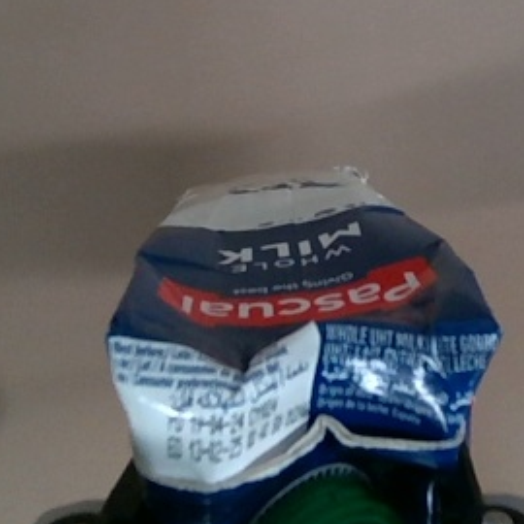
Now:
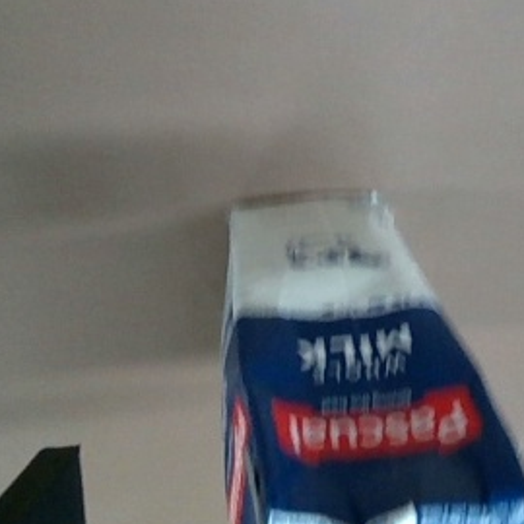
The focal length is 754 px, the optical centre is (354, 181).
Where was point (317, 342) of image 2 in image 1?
moved
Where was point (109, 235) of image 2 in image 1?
[446, 180]
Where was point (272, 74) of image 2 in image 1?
out of view
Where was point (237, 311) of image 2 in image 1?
moved
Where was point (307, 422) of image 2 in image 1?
moved
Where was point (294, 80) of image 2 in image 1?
out of view
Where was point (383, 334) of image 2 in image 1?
moved
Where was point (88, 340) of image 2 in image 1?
hidden
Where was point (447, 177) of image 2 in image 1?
out of view
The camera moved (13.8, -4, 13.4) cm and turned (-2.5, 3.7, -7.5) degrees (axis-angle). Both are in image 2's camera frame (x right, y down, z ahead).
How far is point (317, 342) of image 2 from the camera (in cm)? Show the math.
Same point in image 1: it moved, so can't triangulate
Depth by eye ≈ 22.6 cm
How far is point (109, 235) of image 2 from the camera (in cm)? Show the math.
Same point in image 1: (446, 180)
Lens distortion: small
Corrected for the turn = (446, 180) rotated by (2.5, -3.7, 7.5) degrees = (399, 156)
Disparity in x = 399 - 109 = 290 px
Pixels from centre = 399 - 354 = 45 px
Depth = (focal length * move right - pixels from centre * move ahead) / disparity = (754 * 13.8 - 45 * 13.4) / 290 = (10405.2 - 603) / 290 = 9802.2 / 290 = 33.8 cm
